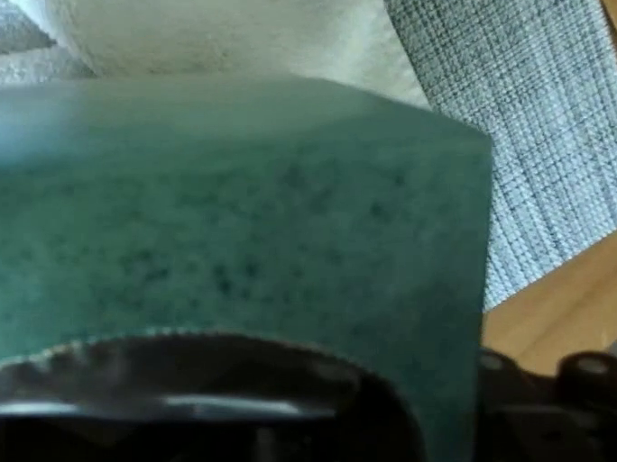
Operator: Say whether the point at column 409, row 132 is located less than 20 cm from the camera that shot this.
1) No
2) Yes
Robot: 2) Yes
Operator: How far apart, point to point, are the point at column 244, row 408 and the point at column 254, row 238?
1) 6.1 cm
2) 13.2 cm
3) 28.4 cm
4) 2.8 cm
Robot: 4) 2.8 cm
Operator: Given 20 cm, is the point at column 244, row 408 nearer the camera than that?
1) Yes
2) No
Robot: 1) Yes
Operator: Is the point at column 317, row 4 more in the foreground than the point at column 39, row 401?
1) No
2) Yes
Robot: 1) No
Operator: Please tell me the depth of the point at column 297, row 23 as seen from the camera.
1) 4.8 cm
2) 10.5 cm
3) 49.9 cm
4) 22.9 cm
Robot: 4) 22.9 cm
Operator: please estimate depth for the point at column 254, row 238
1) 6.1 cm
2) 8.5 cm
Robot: 2) 8.5 cm
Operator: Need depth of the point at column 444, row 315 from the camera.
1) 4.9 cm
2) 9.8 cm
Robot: 2) 9.8 cm
